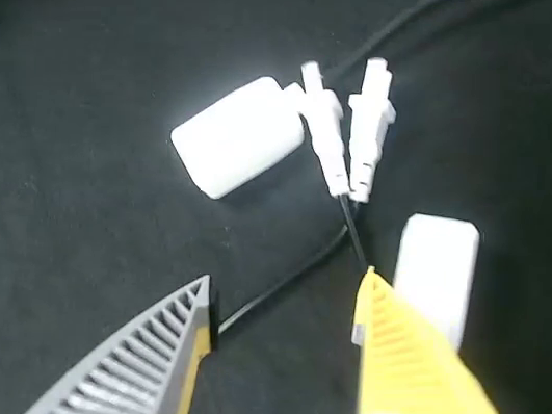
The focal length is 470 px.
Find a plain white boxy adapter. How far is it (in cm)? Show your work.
Pixel: (252, 129)
Edges: (187, 169), (294, 102)
Span in pixels = √((294 - 187)² + (169 - 102)²) = 126 px
Real span ≈ 5.1 cm
Distance from the camera = focal length · real span / span in pixels = 470 · 5.1 / 126 = 19.0 cm
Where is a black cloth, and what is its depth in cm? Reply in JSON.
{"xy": [64, 218], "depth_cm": 22.4}
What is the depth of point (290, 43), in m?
0.212
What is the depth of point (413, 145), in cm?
18.7
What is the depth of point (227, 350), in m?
0.188
